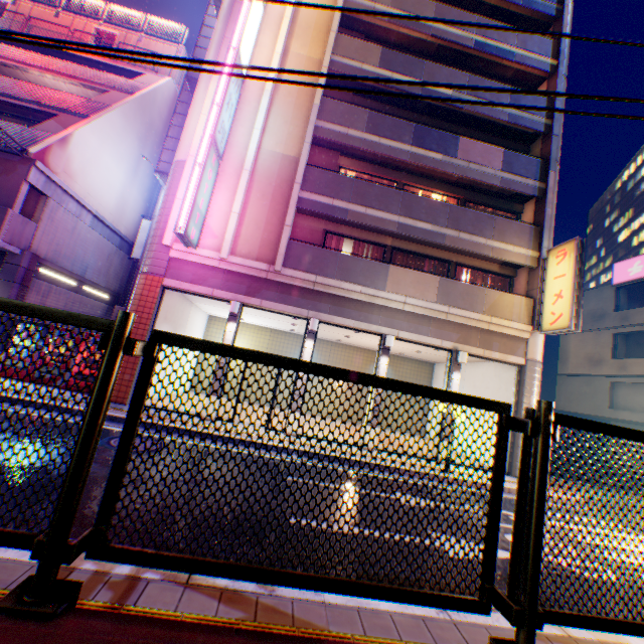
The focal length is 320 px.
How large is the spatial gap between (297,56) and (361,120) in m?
3.84

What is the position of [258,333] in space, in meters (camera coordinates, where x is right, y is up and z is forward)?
(-3.76, -0.68, 18.97)

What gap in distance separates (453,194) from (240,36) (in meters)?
10.4

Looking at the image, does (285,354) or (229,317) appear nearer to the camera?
(229,317)

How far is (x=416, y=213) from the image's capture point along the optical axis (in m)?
12.8

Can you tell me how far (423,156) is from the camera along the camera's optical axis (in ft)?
43.5

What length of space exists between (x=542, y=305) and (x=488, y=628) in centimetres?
1185

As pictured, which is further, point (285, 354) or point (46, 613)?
point (285, 354)

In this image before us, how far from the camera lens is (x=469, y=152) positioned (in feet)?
44.5

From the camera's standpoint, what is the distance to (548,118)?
47.0ft

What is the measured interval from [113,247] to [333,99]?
1247 cm

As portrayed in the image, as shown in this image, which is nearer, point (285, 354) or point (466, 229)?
point (466, 229)

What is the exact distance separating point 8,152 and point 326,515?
14530 mm

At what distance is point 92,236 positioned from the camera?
14.3 meters

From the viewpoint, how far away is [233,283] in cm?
1175

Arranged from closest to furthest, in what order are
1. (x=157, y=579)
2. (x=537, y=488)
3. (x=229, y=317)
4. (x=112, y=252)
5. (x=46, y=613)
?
1. (x=46, y=613)
2. (x=537, y=488)
3. (x=157, y=579)
4. (x=229, y=317)
5. (x=112, y=252)

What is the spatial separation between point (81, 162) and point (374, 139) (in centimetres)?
1173

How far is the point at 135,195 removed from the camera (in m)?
17.0

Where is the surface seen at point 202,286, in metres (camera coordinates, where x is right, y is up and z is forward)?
(-4.29, 1.29, 11.59)

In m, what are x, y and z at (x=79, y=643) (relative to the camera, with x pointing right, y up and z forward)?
(-0.94, -1.25, 1.25)

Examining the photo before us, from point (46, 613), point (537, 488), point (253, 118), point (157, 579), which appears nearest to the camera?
point (46, 613)

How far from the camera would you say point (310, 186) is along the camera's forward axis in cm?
1244

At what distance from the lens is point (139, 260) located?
1686cm
